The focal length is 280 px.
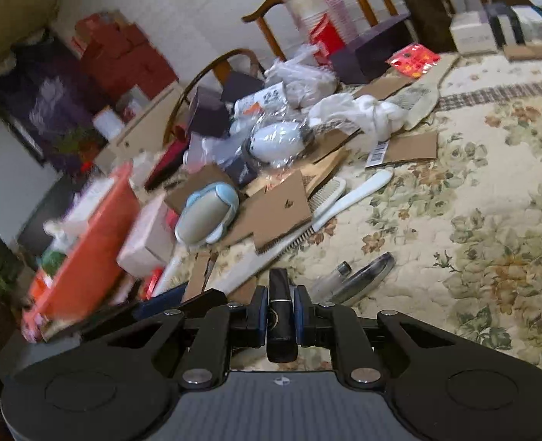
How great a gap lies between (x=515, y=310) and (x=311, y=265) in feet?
0.475

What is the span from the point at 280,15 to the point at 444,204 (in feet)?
4.416

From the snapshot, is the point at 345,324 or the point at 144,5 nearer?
the point at 345,324

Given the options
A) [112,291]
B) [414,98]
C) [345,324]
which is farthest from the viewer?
[112,291]

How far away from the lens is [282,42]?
123.5 centimetres

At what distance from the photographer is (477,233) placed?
0.142 metres

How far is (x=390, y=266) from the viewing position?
6.64 inches

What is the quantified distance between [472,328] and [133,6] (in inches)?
77.77

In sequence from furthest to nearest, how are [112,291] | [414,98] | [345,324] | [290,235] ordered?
1. [112,291]
2. [414,98]
3. [290,235]
4. [345,324]

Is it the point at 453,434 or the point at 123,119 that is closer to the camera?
the point at 453,434

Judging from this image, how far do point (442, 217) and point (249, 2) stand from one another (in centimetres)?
142.0

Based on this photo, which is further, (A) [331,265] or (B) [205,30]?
(B) [205,30]

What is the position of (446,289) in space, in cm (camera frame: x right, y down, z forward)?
(9.8, 3.9, 13.6)

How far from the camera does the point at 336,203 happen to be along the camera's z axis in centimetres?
23.4

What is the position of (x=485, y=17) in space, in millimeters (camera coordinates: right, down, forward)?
(284, -276, 226)

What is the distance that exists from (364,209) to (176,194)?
0.689ft

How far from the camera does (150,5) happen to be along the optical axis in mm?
1210

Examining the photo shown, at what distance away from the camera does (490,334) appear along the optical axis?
0.103m

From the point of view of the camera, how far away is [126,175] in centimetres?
39.5

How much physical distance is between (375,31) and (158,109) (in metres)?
1.350

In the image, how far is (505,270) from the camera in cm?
11.7

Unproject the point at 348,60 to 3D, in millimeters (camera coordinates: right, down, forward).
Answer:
(107, -225, 349)

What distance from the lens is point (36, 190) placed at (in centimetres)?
139.8
